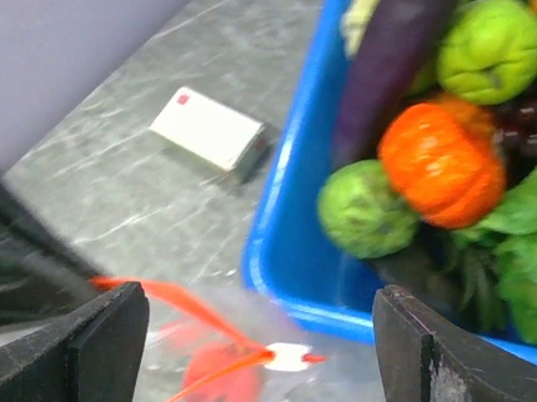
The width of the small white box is 58mm.
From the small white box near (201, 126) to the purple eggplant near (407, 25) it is 257mm.
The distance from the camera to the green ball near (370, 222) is 368mm.
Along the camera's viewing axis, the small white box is 542mm out.
